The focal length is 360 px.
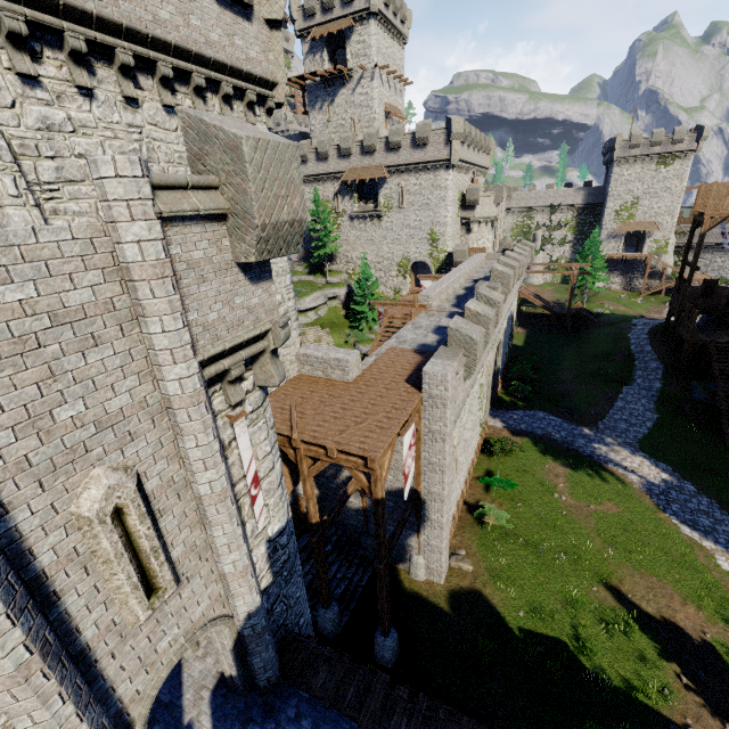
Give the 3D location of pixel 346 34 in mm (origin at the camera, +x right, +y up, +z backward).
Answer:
(-2048, 38251, -42281)

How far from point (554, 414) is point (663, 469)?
310 inches

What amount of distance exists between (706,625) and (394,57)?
59.8m

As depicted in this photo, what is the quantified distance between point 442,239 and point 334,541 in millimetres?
34151

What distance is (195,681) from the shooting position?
29.5 ft

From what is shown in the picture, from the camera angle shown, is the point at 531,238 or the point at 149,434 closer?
the point at 149,434

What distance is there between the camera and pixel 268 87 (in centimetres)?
1181

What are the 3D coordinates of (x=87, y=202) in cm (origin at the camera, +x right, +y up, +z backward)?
(-606, 355, -797)

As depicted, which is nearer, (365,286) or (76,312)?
(76,312)

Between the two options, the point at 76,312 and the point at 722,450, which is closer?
the point at 76,312

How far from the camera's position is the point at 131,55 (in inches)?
318

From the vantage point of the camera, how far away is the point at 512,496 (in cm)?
2186

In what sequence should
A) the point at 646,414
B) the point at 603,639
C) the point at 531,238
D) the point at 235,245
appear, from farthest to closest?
1. the point at 531,238
2. the point at 646,414
3. the point at 603,639
4. the point at 235,245

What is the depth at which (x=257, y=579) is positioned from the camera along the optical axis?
856 centimetres

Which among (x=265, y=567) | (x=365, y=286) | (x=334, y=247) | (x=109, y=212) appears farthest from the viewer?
(x=334, y=247)

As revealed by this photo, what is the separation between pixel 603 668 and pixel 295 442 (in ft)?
46.9

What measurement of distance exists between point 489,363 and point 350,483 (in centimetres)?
1387

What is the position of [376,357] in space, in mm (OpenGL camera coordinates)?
(559, 346, -17031)

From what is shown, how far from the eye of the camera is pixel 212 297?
5.83 m

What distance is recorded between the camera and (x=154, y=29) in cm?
840

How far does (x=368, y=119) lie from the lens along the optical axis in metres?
44.8

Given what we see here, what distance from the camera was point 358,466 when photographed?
35.6 feet

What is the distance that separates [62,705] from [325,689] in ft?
20.2
